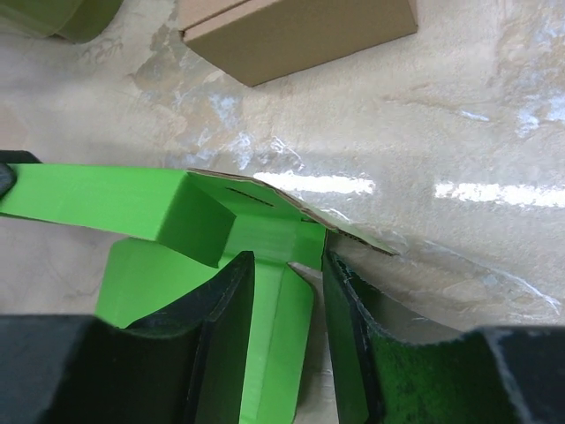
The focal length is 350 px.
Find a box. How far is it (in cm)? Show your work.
Position in the image: (259, 41)
Edges: (184, 43), (383, 43)
Span in pixels = 383 − 184 = 199 px
Actual span ≈ 8.8 cm
Depth = focal length × actual span / span in pixels = 350 × 8.8 / 199 = 15.5 cm
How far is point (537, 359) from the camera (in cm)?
3.1
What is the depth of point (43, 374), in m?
0.031
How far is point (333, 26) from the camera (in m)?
0.142
